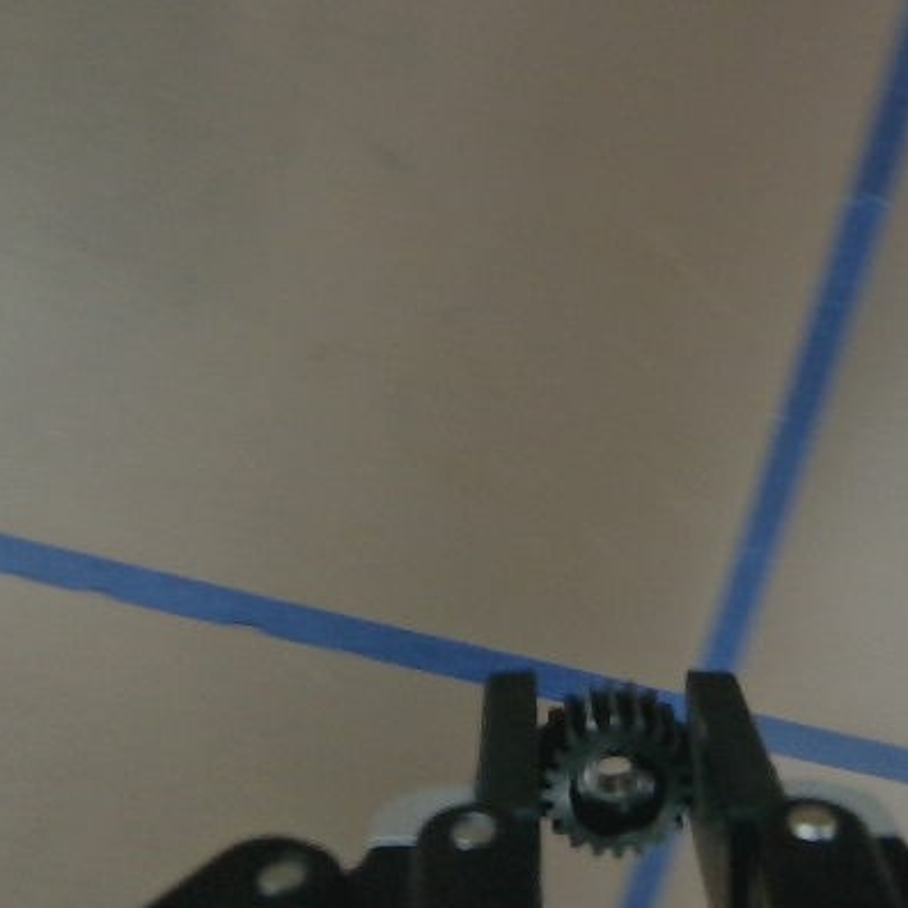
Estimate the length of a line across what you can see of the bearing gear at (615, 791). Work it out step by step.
True span ~ 2.0 cm
Edge pixels: (615, 689), (615, 854)
Apparent span = 854 - 689 = 165 px
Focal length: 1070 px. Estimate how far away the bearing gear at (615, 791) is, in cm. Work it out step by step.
Distance = focal length * true span / apparent span = 1070 * 2.0 / 165 = 13.0 cm
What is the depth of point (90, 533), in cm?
25.4
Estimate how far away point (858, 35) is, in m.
0.242
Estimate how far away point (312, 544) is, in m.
0.259
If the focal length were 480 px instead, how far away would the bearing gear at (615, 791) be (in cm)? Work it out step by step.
Distance = focal length * true span / apparent span = 480 * 2.0 / 165 = 5.8 cm
